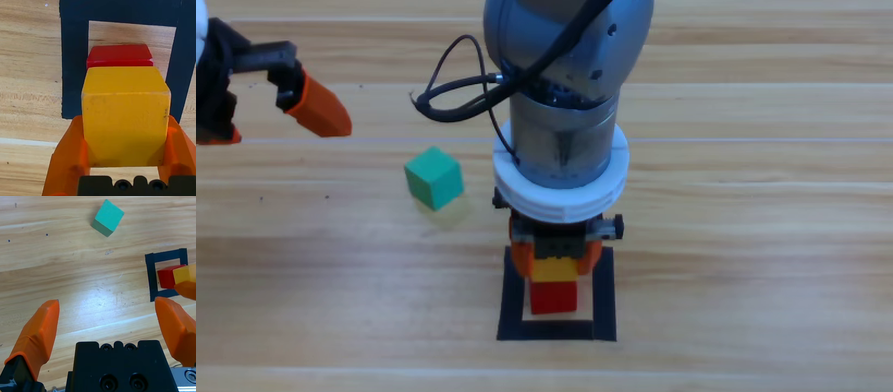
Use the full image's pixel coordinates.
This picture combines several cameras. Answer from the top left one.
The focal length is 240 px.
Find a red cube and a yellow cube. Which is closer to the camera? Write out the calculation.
Red cube: pixel (119, 55), depth ≈ 14.9 cm
Yellow cube: pixel (125, 115), depth ≈ 10.8 cm
Compare the depths: 10.8 < 14.9
Closer to the camera: yellow cube
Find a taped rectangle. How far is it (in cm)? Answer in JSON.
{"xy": [74, 51], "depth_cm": 17.9}
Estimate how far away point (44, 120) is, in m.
0.21
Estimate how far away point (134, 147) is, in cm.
11.7
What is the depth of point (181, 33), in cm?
17.1
